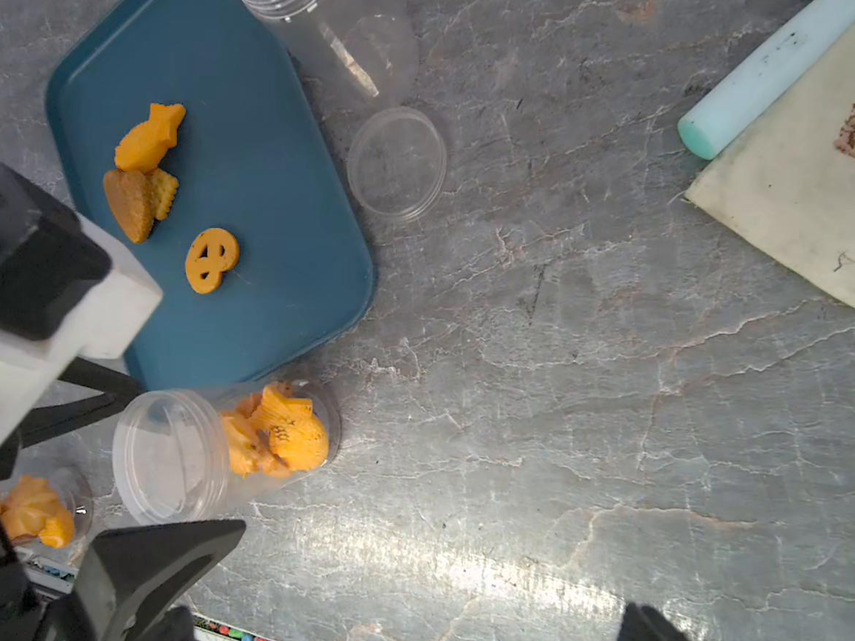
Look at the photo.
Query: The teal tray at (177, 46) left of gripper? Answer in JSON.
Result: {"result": true}
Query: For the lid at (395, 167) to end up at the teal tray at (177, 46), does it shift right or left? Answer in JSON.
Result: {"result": "left"}
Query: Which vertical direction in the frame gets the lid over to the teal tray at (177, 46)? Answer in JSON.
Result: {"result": "up"}
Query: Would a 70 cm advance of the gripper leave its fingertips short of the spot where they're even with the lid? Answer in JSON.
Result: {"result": false}
